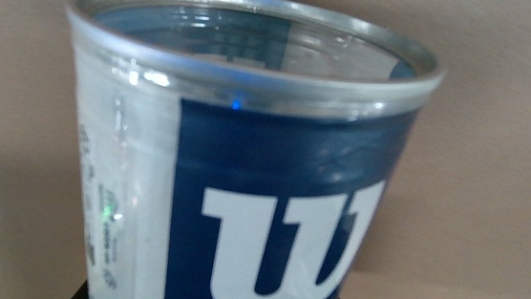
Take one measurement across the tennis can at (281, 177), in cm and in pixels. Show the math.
Actual span ≈ 8.5 cm
Opposite edges: (81, 177), (389, 177)
Apparent span = 389 − 81 = 308 px
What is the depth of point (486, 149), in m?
0.124
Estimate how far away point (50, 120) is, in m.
0.144
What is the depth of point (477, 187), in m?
0.130
